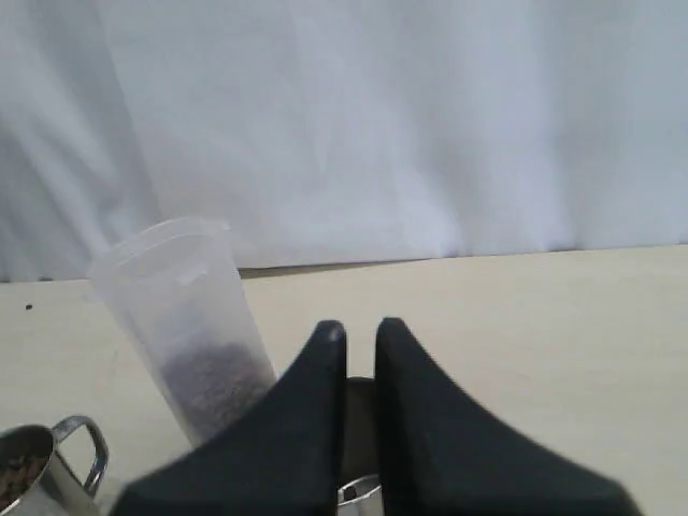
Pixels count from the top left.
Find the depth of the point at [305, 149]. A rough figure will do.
I'd say 0.56m.

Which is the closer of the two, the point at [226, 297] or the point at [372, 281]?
The nearer one is the point at [226, 297].

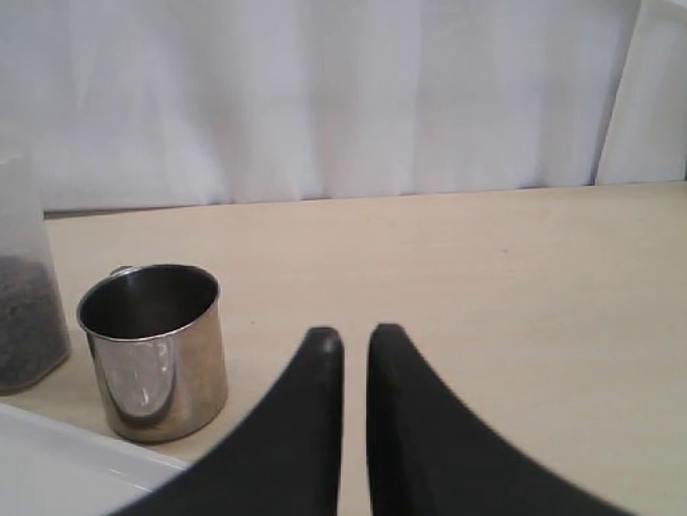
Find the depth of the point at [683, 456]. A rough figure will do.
I'd say 0.40m.

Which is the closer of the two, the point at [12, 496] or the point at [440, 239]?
The nearer one is the point at [12, 496].

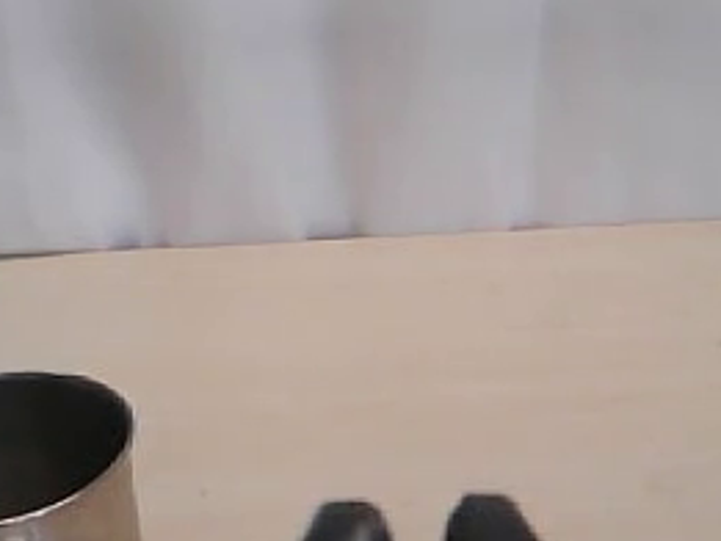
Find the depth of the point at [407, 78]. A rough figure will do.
I'd say 0.69m.

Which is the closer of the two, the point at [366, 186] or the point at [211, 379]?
The nearer one is the point at [211, 379].

